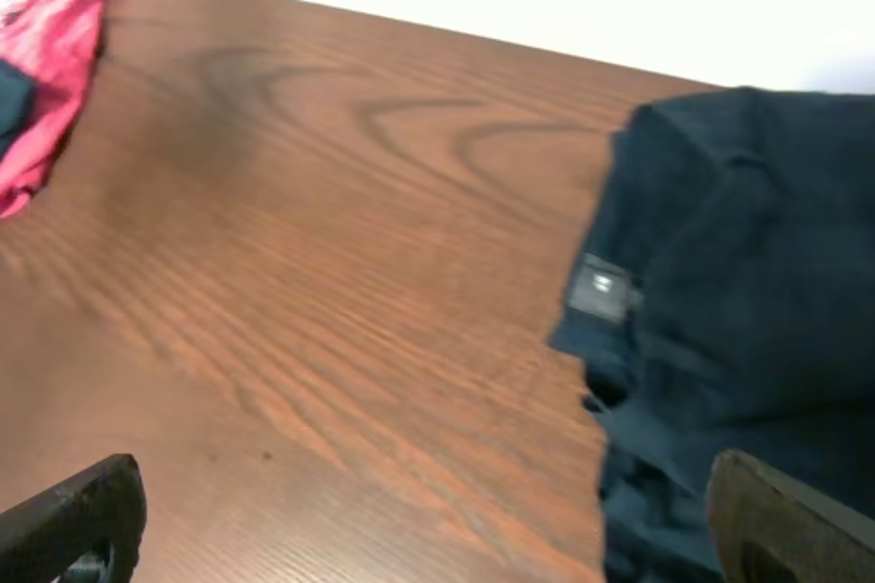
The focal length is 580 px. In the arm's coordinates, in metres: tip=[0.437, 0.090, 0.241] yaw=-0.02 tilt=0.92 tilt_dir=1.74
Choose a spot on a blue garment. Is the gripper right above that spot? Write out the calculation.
Blue garment: pixel (776, 321)
Going straight down, the gripper lands at: (530, 557)
Offset right in the image ≈ 0.131 m
Offset up in the image ≈ 0.103 m
Image right, in the arm's axes = (cos(yaw), sin(yaw)) = (cos(-0.02), sin(-0.02)) = (1.000, -0.020)
Image up, in the arm's axes = (-sin(yaw), cos(yaw)) = (0.020, 1.000)
Move = offset right × image right + offset up × image up = 0.131 × (1.000, -0.020) + 0.103 × (0.020, 1.000) = (0.133, 0.100) m
New position = tip + move = (0.437, 0.090) + (0.133, 0.100) = (0.570, 0.190) m
Distance to move = √(0.133² + 0.100²) = 0.166 m
Lined up (within 0.02 m)? 0.166 ≥ 0.02, so no
